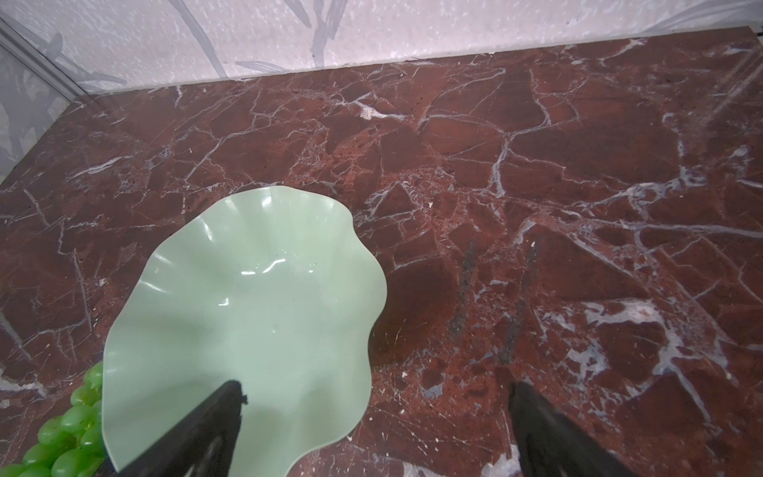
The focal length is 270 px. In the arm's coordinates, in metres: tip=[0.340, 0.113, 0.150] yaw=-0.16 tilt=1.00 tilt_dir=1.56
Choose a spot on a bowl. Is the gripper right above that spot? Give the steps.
Bowl: at (255, 303)
Where the gripper would land: (407, 398)
Offset right in the image ≈ -0.145 m
Offset up in the image ≈ 0.079 m
Image right, in the arm's axes = (cos(yaw), sin(yaw)) = (cos(-0.16), sin(-0.16)) = (0.987, -0.159)
Image up, in the arm's axes = (-sin(yaw), cos(yaw)) = (0.159, 0.987)
Move = offset right × image right + offset up × image up = -0.145 × (0.987, -0.159) + 0.079 × (0.159, 0.987) = (-0.131, 0.101) m
Target = tip + move = (0.340, 0.113) + (-0.131, 0.101) = (0.209, 0.214) m
Length of the move = √((-0.131)² + 0.101²) = 0.165 m
Lined up (within 0.02 m)? 0.165 ≥ 0.02, so no
